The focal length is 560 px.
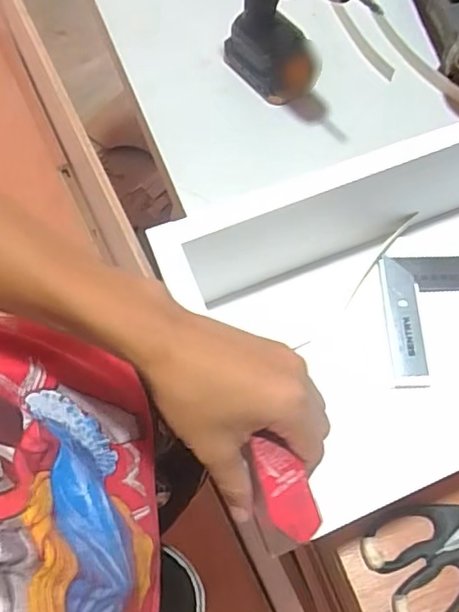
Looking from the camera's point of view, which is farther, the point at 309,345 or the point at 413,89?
the point at 413,89

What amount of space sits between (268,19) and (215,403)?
1.821 feet

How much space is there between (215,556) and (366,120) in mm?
875

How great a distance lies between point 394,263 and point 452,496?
230mm

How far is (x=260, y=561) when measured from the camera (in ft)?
3.705

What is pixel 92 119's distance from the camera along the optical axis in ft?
5.690

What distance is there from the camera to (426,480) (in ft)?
1.727

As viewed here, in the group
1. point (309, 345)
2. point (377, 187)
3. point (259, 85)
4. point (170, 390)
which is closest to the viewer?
point (170, 390)

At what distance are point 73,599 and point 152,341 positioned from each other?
0.154 m

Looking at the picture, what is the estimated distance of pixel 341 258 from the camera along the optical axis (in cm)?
59.4

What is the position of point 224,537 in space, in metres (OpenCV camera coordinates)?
(-0.009, 0.459, 1.144)

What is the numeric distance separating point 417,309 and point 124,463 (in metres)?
0.320

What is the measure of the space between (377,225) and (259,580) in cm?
84.0

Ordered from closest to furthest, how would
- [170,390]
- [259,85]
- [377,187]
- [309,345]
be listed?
[170,390], [377,187], [309,345], [259,85]

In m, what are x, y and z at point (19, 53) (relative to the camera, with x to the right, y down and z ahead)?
(-0.540, -0.651, 1.444)

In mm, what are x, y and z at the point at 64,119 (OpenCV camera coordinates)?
(-431, -488, 1468)

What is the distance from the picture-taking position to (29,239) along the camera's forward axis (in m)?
0.317

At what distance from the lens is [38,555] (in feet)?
0.985

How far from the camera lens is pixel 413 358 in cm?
54.1

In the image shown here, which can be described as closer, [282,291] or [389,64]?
[282,291]

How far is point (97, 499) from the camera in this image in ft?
1.248

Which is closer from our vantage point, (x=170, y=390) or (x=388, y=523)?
(x=170, y=390)

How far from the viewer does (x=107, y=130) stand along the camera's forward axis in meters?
1.696
